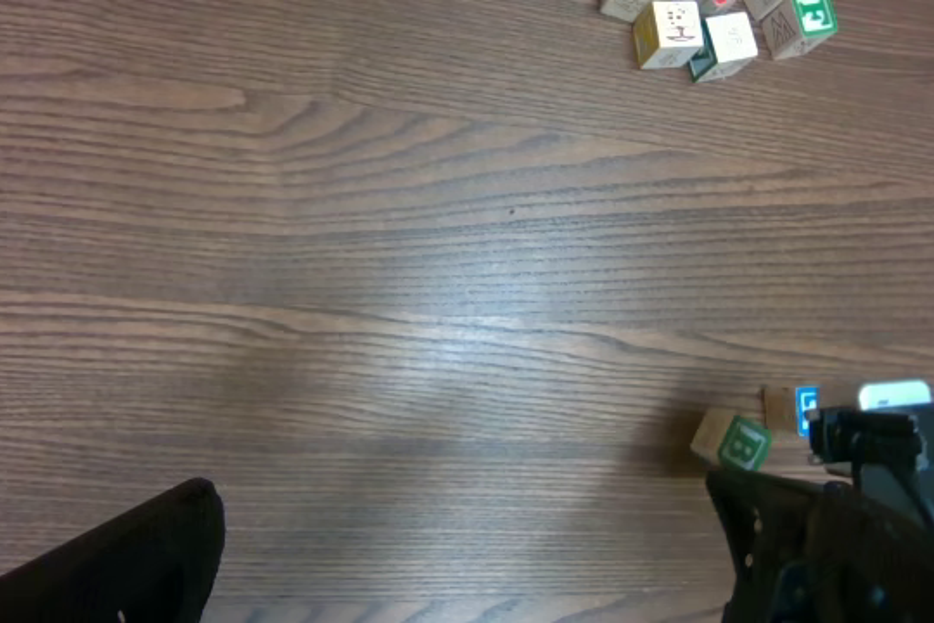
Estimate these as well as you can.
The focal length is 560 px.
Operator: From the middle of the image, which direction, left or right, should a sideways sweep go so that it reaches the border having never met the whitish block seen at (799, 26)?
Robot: left
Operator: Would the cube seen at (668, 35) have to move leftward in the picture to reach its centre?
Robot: yes
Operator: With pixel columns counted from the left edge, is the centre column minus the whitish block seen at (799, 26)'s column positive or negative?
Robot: negative
